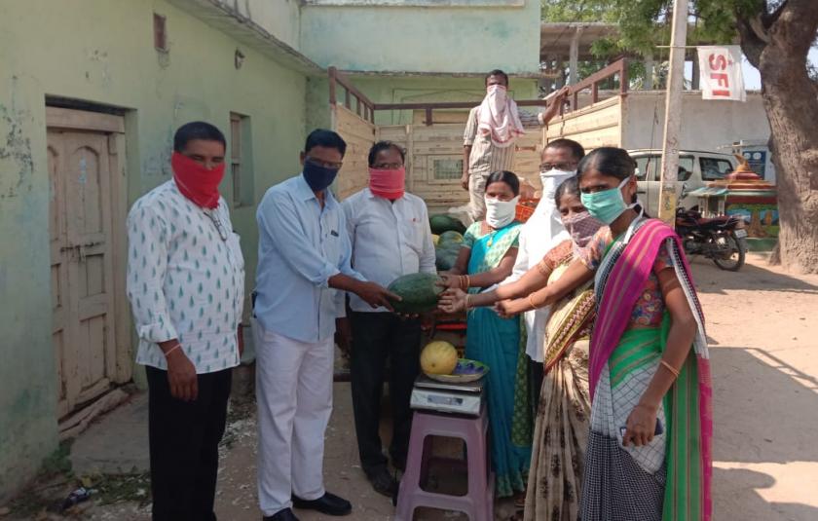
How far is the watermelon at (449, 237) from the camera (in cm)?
523.4
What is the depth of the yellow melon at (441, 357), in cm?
349.8
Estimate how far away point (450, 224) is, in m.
5.885
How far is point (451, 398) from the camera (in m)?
3.361
